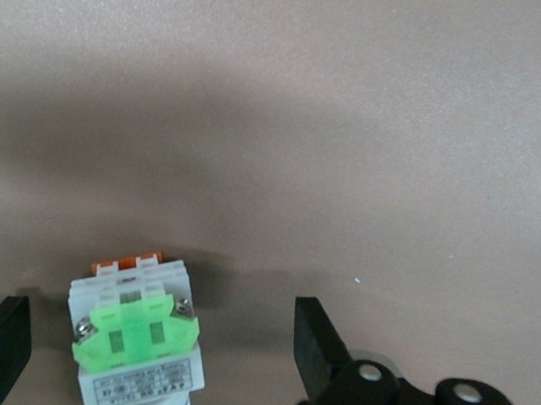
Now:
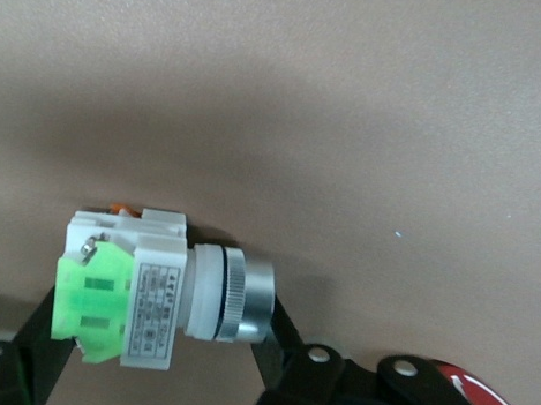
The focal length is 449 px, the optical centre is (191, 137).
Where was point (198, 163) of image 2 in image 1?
[177, 233]
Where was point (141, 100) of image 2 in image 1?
[121, 182]
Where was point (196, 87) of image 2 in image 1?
[172, 166]
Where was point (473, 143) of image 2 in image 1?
[417, 197]
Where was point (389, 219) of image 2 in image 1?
[349, 268]
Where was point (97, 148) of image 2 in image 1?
[82, 227]
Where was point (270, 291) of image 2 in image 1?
moved
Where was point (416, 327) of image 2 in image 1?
[377, 359]
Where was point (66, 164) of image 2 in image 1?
[52, 243]
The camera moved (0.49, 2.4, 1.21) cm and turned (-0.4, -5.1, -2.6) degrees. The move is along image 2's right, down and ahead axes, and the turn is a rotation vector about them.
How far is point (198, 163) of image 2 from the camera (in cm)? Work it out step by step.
Same point in image 1: (177, 233)
Lens distortion: small
Without the rotation = (177, 233) rotated by (0.4, 5.1, 2.6) degrees = (213, 230)
Parallax in y = 230 − 163 = 67 px
Pixels from centre = 230 − 137 = 93 px
Depth = (focal length × move down − pixels from centre × move ahead) ÷ parallax = (449 × 2.4 − 93 × 1.21) ÷ 67 = (1077.6 − 112.53) ÷ 67 = 965.07 ÷ 67 = 14.4 cm
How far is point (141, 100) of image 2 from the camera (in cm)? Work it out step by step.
Same point in image 1: (121, 182)
Lens distortion: small
Without the rotation = (121, 182) rotated by (0.4, 5.1, 2.6) degrees = (160, 176)
Parallax in y = 176 − 100 = 76 px
Pixels from centre = 176 − 137 = 39 px
Depth = (focal length × move down − pixels from centre × move ahead) ÷ parallax = (449 × 2.4 − 39 × 1.21) ÷ 76 = (1077.6 − 47.19) ÷ 76 = 1030.41 ÷ 76 = 13.6 cm
